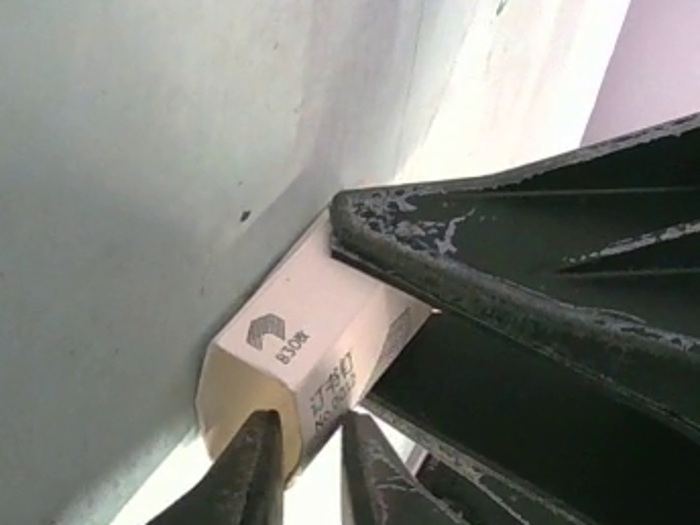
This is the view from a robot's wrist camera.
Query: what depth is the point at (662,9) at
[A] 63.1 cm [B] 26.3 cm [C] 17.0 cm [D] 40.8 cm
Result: A
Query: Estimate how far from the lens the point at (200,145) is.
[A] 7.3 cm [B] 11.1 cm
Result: B
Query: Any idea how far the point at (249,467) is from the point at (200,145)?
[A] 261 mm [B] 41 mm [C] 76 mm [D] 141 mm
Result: B
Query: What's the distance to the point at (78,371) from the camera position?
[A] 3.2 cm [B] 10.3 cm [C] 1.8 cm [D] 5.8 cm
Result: B
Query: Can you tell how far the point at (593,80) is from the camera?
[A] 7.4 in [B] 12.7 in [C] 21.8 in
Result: C
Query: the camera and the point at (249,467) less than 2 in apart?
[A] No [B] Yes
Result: A
